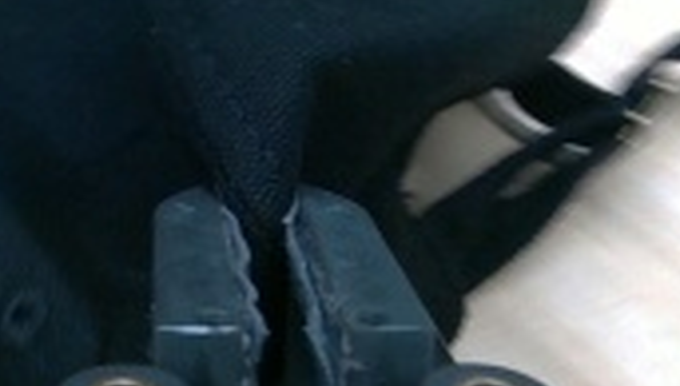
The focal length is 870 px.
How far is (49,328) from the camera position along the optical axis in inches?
4.48

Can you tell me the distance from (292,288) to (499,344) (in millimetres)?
86

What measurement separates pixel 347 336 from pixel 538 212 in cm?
11.7

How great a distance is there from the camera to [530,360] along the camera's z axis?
0.168m

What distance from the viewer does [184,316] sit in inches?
3.08

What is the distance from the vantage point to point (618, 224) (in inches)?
7.40

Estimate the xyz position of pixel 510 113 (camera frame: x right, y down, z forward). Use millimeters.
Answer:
(37, -18, 206)

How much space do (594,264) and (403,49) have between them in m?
0.076

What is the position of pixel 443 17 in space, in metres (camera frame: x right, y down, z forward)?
(0.014, -0.026, 0.133)

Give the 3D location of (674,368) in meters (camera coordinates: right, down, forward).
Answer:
(0.059, 0.032, 0.170)

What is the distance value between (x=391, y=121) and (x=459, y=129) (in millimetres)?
76

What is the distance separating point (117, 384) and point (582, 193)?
0.142 m

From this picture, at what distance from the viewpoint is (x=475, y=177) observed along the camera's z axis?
0.192 metres

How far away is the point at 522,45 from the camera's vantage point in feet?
0.471

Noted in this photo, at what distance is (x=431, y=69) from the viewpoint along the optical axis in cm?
13.1

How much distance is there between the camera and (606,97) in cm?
20.3

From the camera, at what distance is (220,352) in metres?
0.077
